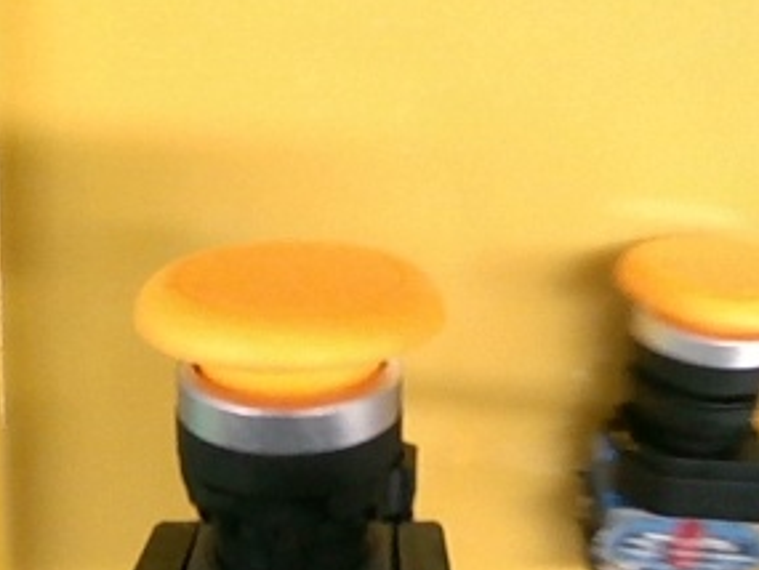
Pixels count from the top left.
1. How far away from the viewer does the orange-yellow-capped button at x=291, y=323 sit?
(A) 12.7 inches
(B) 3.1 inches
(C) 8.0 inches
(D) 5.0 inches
D
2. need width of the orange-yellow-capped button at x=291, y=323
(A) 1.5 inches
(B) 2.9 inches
A
